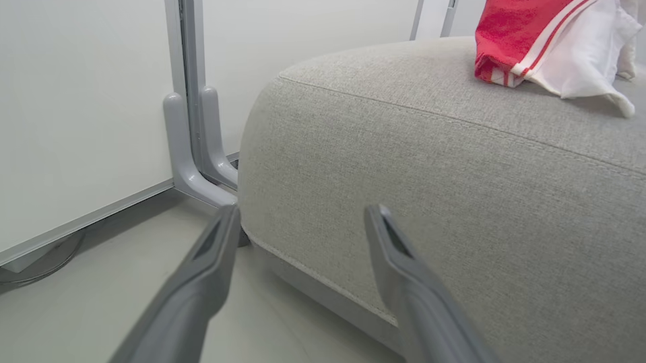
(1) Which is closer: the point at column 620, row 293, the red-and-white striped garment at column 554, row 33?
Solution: point at column 620, row 293
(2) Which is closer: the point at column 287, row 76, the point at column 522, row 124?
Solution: point at column 522, row 124
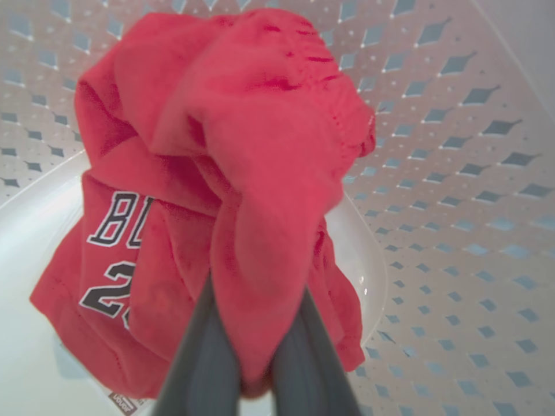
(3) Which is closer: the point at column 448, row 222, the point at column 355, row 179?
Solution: point at column 448, row 222
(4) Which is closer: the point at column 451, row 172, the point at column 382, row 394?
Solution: point at column 451, row 172
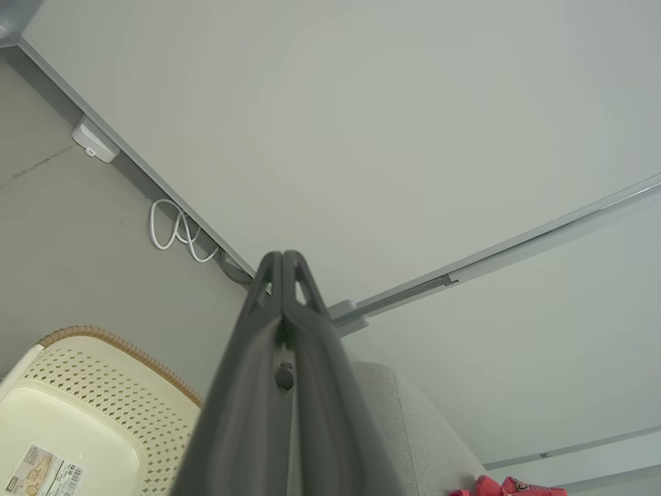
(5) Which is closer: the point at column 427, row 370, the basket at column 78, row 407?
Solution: basket at column 78, row 407
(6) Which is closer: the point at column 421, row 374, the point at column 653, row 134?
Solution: point at column 653, row 134
